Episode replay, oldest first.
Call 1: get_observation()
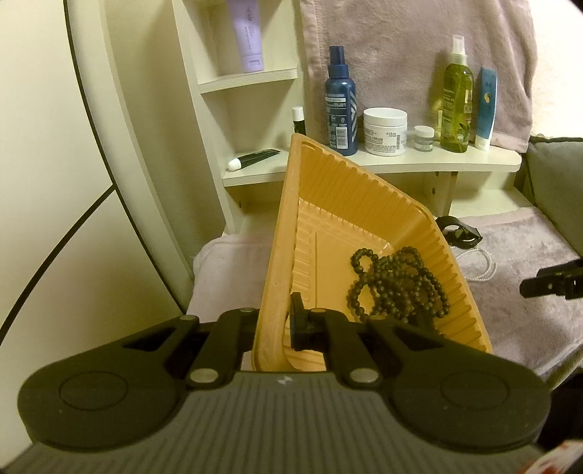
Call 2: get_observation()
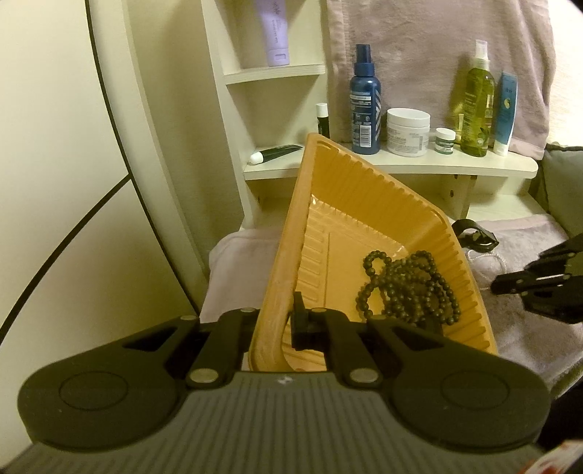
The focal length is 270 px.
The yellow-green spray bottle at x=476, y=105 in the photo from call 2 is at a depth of 285 mm.
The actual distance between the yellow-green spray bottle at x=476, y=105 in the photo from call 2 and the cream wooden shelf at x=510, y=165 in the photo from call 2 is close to 108 mm.
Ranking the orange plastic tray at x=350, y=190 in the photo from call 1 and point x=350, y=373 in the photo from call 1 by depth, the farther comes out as the orange plastic tray at x=350, y=190 in the photo from call 1.
